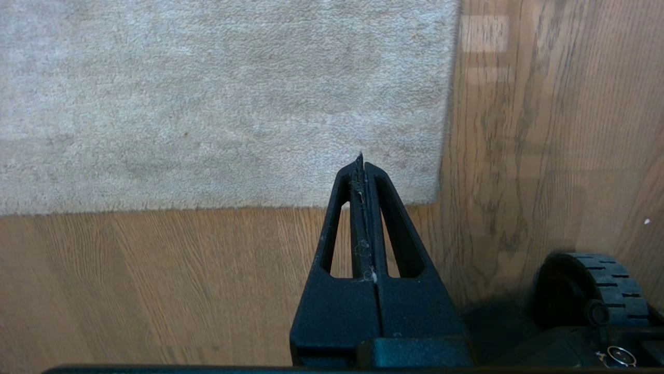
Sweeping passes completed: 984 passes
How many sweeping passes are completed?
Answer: 984 passes have been completed.
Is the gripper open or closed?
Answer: The gripper is closed.
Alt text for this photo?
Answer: Black robot gripper above rug and wood floor
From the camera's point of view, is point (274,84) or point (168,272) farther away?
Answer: point (168,272)
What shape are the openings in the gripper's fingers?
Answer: They are roughly triangular, narrowing toward the tips.
